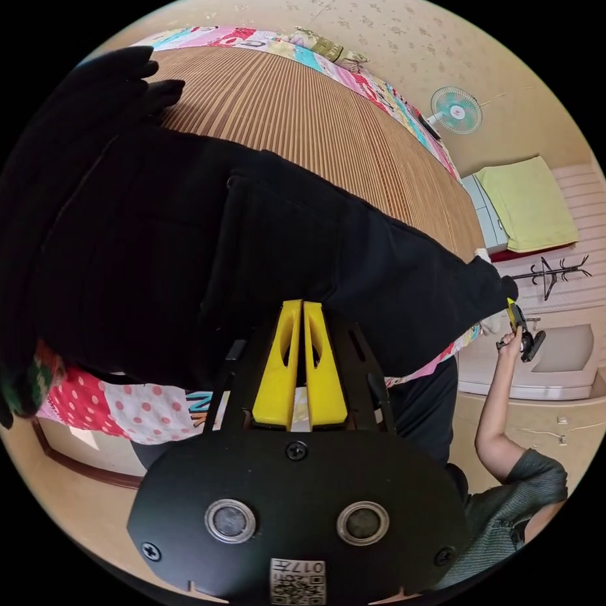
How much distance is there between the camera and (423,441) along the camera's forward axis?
0.402 meters

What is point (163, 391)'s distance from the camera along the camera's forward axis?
0.132 meters

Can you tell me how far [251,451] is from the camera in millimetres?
44

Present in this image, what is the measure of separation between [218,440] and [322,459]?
33 mm

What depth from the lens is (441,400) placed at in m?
0.466

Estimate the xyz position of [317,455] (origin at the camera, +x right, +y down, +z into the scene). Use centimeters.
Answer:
(0.4, 4.5, 4.3)

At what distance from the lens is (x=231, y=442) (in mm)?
46

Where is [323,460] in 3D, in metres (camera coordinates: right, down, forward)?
(0.006, 0.046, 0.042)

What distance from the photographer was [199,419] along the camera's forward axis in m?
0.151

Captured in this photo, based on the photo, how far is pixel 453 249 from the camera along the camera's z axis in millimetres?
545

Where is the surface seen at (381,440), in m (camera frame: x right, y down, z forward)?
(0.025, 0.044, 0.046)

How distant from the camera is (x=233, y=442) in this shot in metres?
0.046

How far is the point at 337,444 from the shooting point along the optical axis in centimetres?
4.6
